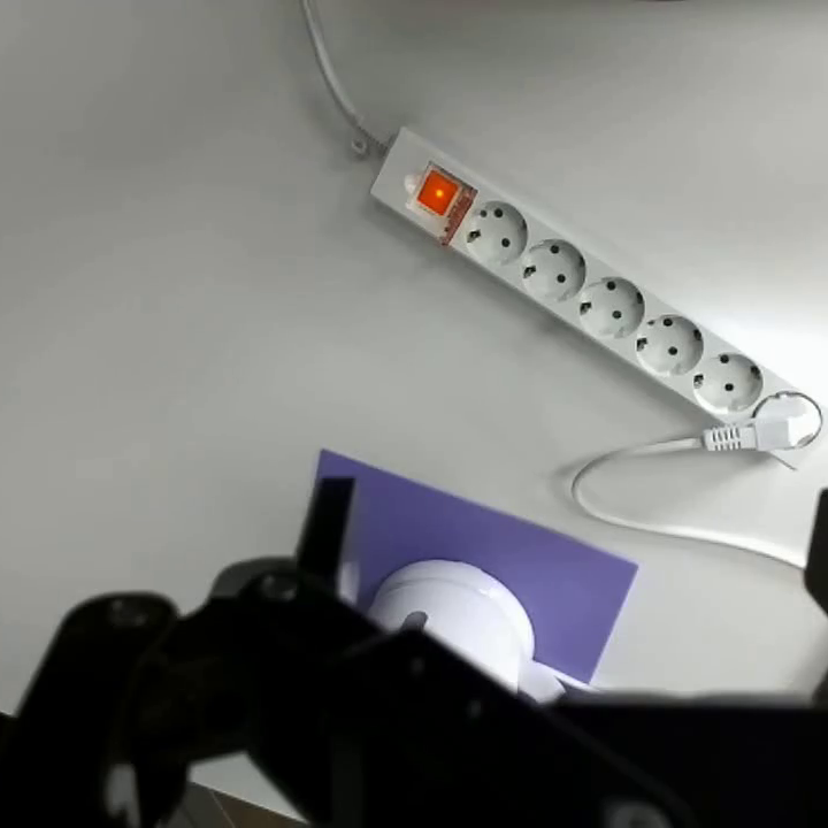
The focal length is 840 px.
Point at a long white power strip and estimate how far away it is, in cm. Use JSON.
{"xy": [432, 191], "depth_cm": 53.0}
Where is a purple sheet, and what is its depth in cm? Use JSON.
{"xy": [412, 524], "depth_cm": 66.9}
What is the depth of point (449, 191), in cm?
52.7
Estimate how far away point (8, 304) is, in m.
0.70
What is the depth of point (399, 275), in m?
0.59
